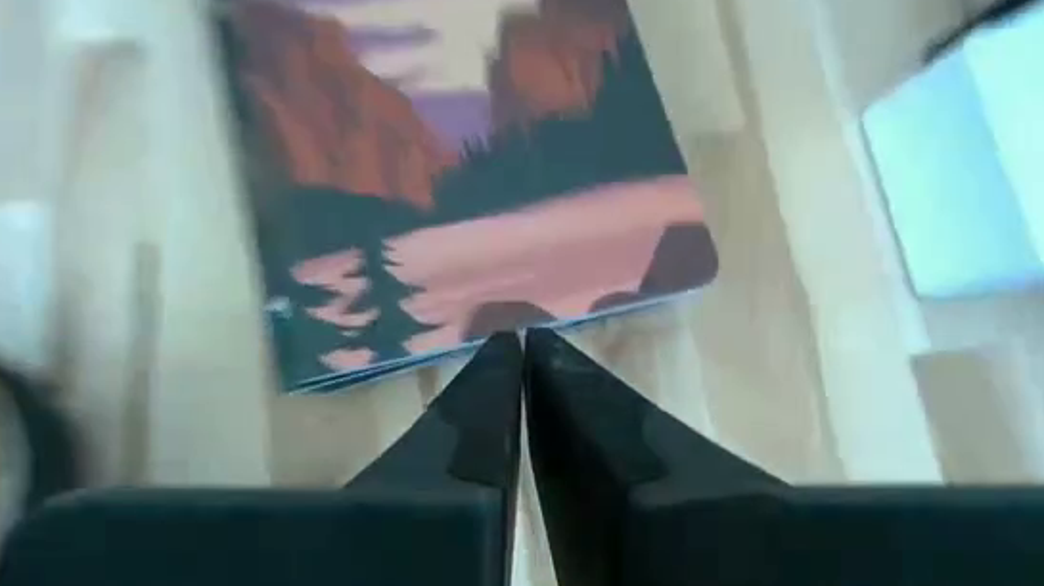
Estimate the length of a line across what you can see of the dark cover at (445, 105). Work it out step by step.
Physical size ≈ 15.9 cm
Endpoints: (244, 157), (641, 55)
Apparent size = √((641 - 244)² + (157 - 55)²) = 410 px
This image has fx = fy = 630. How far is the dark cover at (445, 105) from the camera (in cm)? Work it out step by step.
Distance from the camera = focal length · physical size / apparent size = 630 · 15.9 / 410 = 24.4 cm
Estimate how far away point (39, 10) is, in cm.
28.6
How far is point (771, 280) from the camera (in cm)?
26.1
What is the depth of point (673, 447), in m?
0.065
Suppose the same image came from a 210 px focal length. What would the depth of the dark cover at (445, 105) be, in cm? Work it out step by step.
Distance from the camera = focal length · physical size / apparent size = 210 · 15.9 / 410 = 8.1 cm
